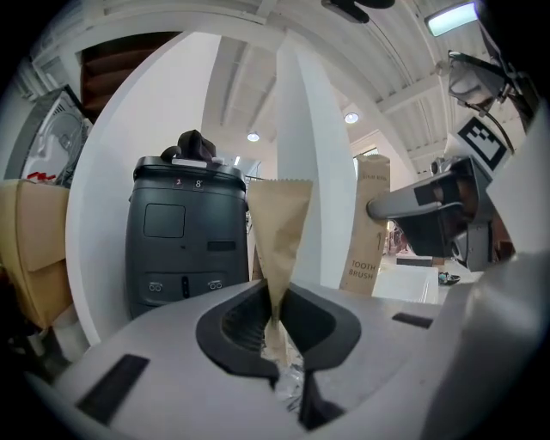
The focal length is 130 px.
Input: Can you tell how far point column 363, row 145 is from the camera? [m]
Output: 4.717
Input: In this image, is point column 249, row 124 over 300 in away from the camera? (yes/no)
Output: no
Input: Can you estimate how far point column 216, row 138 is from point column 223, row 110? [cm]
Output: 140.7
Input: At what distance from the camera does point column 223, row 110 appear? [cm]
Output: 429.8
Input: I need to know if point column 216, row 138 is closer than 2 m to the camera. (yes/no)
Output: no
